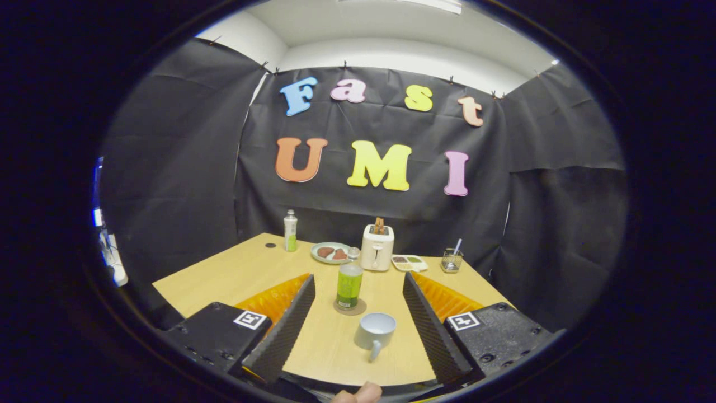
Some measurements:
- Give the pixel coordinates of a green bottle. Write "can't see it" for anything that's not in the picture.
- [349, 285]
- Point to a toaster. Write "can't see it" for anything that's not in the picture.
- [377, 247]
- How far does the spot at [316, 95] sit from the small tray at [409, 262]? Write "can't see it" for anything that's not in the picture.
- 1265 millimetres.
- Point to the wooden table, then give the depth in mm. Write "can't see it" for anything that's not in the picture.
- [224, 279], 398 millimetres
